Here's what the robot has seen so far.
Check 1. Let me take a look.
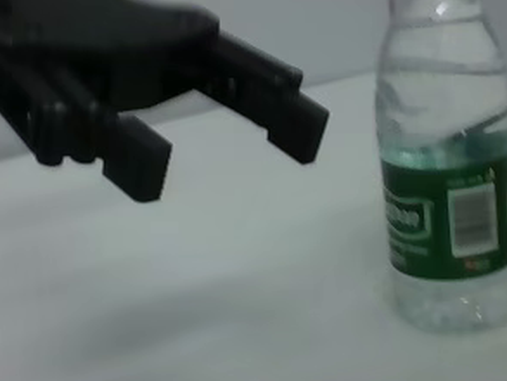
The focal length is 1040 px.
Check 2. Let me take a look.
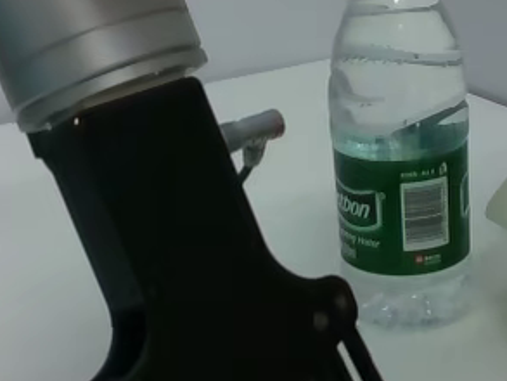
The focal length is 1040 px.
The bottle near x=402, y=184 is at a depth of 43.4 centimetres.
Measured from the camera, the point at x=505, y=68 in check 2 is 75.6 centimetres away.
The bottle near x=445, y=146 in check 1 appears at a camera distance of 43.5 centimetres.
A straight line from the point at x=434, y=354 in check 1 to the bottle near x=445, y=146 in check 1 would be 9.3 centimetres long.
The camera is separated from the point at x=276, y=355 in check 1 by 47.6 centimetres.
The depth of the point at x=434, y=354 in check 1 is 45.6 centimetres.
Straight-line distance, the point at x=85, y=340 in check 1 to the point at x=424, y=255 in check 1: 17.6 centimetres.
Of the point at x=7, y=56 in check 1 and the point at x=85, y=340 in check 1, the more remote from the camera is the point at x=85, y=340 in check 1.
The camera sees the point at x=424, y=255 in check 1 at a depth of 45.4 centimetres.
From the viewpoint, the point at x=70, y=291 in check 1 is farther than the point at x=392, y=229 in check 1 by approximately 10.7 centimetres.
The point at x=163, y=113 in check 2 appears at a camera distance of 26.5 centimetres.
